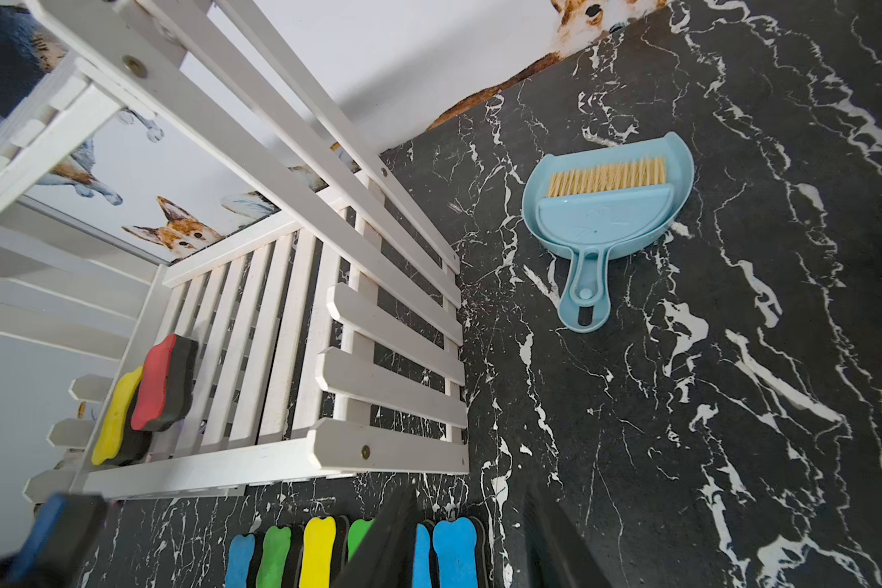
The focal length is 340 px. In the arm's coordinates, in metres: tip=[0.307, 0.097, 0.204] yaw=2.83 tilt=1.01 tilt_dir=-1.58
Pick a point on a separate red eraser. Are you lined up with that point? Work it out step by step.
Separate red eraser: pixel (163, 403)
Going straight down, the gripper lands at: (585, 500)
Offset right in the picture ≈ -0.285 m
Offset up in the picture ≈ 0.059 m
Picture right, in the arm's axes = (cos(yaw), sin(yaw)) = (cos(2.83), sin(2.83)) = (-0.952, 0.307)
Picture up, in the arm's axes = (-sin(yaw), cos(yaw)) = (-0.307, -0.952)
Move = offset right × picture right + offset up × picture up = -0.285 × (-0.952, 0.307) + 0.059 × (-0.307, -0.952) = (0.253, -0.144) m
New position = tip + move = (0.307, 0.097) + (0.253, -0.144) = (0.560, -0.047) m
Distance to move = √(0.253² + (-0.144)²) = 0.291 m
Lined up (within 0.02 m)? 0.291 ≥ 0.02, so no
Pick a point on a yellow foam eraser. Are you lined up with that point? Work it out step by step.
Yellow foam eraser: pixel (113, 428)
Going straight down, the gripper lands at: (585, 500)
Offset right in the picture ≈ -0.347 m
Offset up in the picture ≈ 0.045 m
Picture right, in the arm's axes = (cos(yaw), sin(yaw)) = (cos(2.83), sin(2.83)) = (-0.952, 0.307)
Picture up, in the arm's axes = (-sin(yaw), cos(yaw)) = (-0.307, -0.952)
Move = offset right × picture right + offset up × picture up = -0.347 × (-0.952, 0.307) + 0.045 × (-0.307, -0.952) = (0.317, -0.149) m
New position = tip + move = (0.307, 0.097) + (0.317, -0.149) = (0.624, -0.052) m
Distance to move = √(0.317² + (-0.149)²) = 0.350 m
Lined up (within 0.02 m)? 0.350 ≥ 0.02, so no
